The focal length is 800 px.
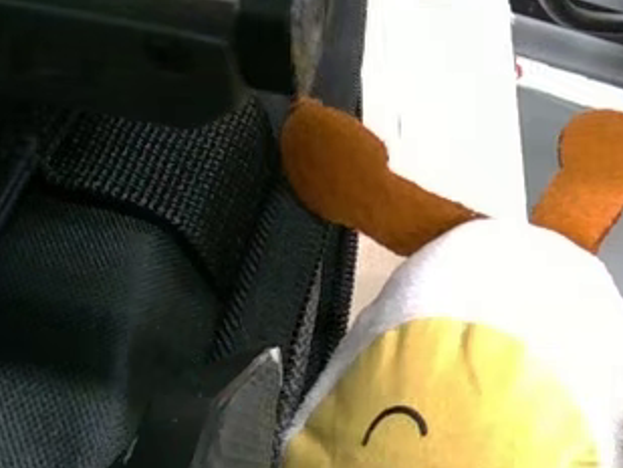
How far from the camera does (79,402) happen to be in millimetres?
107

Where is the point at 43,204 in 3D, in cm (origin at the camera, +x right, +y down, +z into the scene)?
(-3.8, -0.4, 11.8)

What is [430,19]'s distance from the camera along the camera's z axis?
309 mm

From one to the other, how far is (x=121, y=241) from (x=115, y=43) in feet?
0.16

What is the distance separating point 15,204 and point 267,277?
0.128 feet

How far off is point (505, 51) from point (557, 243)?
8.14 inches

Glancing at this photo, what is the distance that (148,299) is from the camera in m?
0.12

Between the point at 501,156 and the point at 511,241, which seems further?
the point at 501,156

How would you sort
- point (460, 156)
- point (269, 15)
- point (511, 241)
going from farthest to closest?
point (460, 156) > point (511, 241) > point (269, 15)

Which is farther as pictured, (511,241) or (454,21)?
(454,21)

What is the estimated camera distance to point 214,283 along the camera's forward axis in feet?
0.41

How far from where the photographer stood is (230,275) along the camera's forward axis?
0.13m

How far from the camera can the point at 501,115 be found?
0.28 metres

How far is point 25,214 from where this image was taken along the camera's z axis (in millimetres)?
119

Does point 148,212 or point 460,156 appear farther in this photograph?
point 460,156

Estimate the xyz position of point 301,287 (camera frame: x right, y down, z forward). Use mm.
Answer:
(-1, 9, 133)

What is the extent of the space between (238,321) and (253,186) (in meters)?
0.02

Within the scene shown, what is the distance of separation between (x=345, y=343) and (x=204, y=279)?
2.6 centimetres

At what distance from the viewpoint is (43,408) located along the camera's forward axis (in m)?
0.10

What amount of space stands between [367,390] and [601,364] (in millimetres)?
30

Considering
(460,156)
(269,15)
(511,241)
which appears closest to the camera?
(269,15)

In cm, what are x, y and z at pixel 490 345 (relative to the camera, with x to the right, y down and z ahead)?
(2.2, 1.4, 9.7)

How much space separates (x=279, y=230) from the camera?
13.5 centimetres
